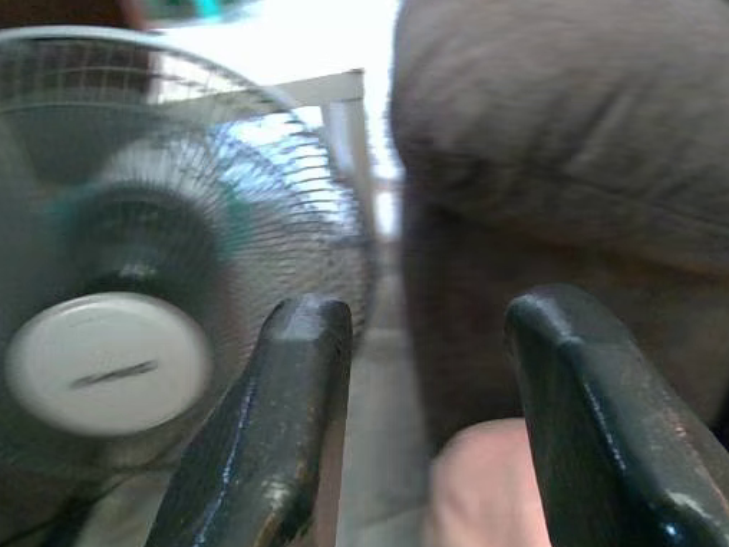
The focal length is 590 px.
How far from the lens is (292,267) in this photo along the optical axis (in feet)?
1.393

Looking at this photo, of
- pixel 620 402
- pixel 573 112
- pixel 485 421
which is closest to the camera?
pixel 620 402

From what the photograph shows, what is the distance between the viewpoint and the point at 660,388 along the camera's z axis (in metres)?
0.065

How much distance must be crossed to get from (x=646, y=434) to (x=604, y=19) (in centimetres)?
25.6

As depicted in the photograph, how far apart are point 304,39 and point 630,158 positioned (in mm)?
918

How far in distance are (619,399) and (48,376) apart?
0.332 metres

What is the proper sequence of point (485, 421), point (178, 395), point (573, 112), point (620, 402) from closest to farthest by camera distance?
point (620, 402) < point (573, 112) < point (178, 395) < point (485, 421)

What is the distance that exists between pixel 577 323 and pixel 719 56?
239mm

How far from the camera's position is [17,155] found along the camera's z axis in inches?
13.97

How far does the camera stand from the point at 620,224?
0.852 ft

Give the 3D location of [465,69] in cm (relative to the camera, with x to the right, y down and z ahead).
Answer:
(4.6, -9.3, 26.2)

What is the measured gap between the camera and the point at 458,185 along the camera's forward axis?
0.878ft

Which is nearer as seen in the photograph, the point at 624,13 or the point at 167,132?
the point at 624,13

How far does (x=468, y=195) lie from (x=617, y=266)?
0.088 metres

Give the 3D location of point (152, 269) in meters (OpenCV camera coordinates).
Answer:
(-0.140, -0.003, 0.389)

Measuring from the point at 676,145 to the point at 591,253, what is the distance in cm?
6.4

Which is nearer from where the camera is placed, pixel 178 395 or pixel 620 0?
pixel 620 0

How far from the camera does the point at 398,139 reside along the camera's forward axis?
0.938ft

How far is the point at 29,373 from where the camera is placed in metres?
0.321

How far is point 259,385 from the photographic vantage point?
6.9 centimetres

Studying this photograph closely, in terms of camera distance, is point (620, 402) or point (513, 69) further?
point (513, 69)

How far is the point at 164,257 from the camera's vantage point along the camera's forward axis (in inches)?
15.75

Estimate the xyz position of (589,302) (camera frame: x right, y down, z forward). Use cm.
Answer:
(3.5, 0.4, 8.9)
